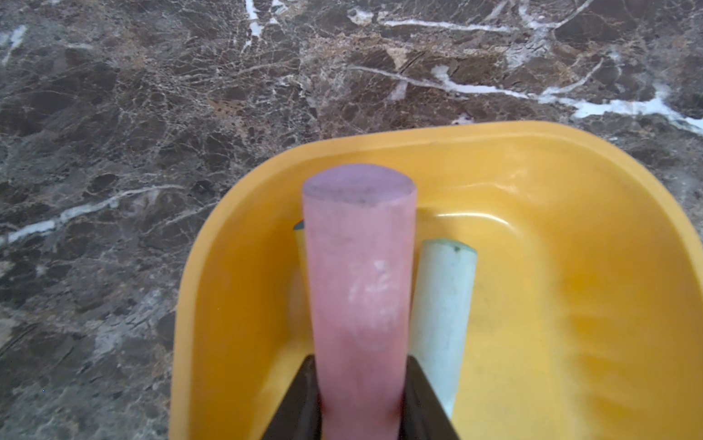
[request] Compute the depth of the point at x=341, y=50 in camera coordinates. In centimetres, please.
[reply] 18.7
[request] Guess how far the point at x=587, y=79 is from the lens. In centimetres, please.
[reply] 17.9
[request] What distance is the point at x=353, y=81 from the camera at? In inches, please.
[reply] 7.2
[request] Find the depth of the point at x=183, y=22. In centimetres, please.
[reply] 19.5
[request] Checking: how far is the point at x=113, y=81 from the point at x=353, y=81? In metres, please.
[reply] 0.147
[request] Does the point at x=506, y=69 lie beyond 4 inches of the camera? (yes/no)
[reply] yes
